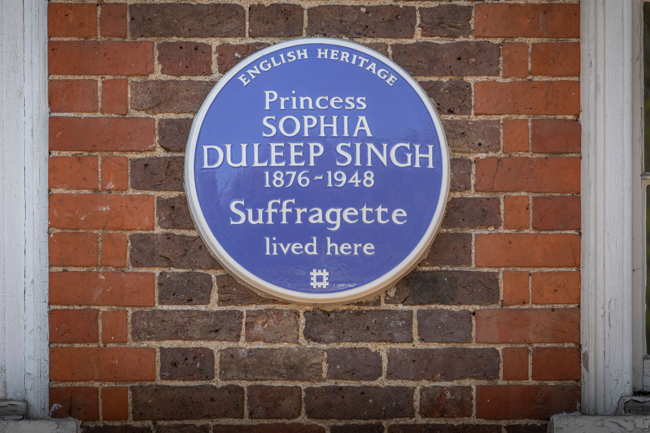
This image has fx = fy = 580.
Question: Is distance camera to the blue plaque at (318, 172) smaller than 70in? Reply YES or NO.
Answer: YES.

Question: Is distance camera to the dark brown brick at (186, 402) smaller than 30in? Reply YES or NO.
Answer: NO.

Question: Is distance camera to the spot at pixel (360, 188) smaller than 75in? Reply YES or NO.
Answer: YES.

Question: Is distance camera to the spot at pixel (418, 204) smaller than 100in? Reply YES or NO.
Answer: YES.

Question: Is distance camera to the spot at pixel (586, 182) smaller than 63in? Reply YES or NO.
Answer: YES.

